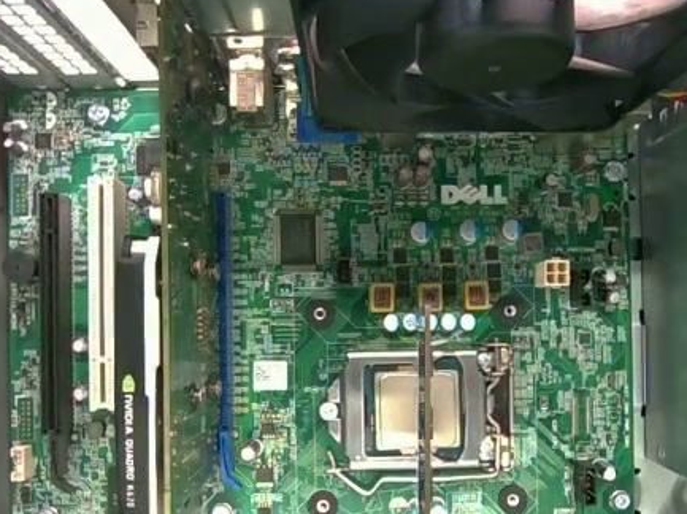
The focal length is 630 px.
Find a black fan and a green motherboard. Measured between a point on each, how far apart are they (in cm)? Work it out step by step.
Black fan: at (445, 34), depth ≈ 14.1 cm
Green motherboard: at (289, 264), depth ≈ 24.4 cm
Gap in the image plane ≈ 6.6 cm
Depth gap = 24.4 - 14.1 = 10.3 cm
Distance = √(gap in the image plane² + depth gap²) = √(6.6² + 10.3²) = 12.2 cm
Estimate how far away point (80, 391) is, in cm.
22.9
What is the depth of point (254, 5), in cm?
18.9
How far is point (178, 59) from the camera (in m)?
0.187
